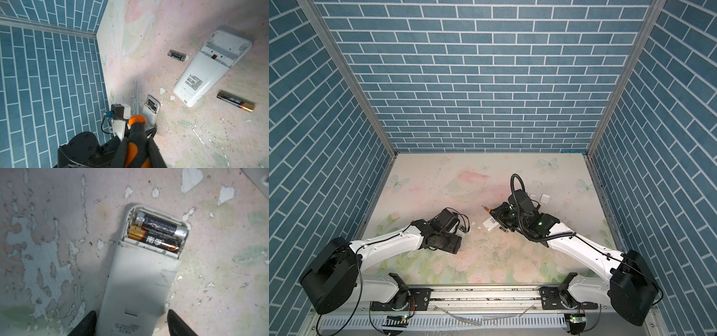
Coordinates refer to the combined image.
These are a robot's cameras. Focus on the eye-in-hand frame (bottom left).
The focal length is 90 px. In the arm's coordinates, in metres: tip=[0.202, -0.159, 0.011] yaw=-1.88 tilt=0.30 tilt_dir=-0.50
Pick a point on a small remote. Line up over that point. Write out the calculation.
Small remote: pixel (139, 278)
Spot straight below the gripper: (130, 314)
Error right in the picture ≈ 0.007 m
Error up in the picture ≈ 0.039 m
Picture right, in the arm's axes = (cos(yaw), sin(yaw)) = (cos(-1.88), sin(-1.88)) = (-0.304, -0.953)
Picture up, in the arm's axes = (-sin(yaw), cos(yaw)) = (0.953, -0.304)
Move = error right × picture right + error up × picture up = 0.007 × (-0.304, -0.953) + 0.039 × (0.953, -0.304) = (0.035, -0.019) m
Target = tip + move = (0.202, -0.159) + (0.035, -0.019) = (0.237, -0.178) m
Length of the move = √(0.035² + (-0.019)²) = 0.040 m
Lined up to begin with (within 0.02 m)? 0.040 ≥ 0.02, so no
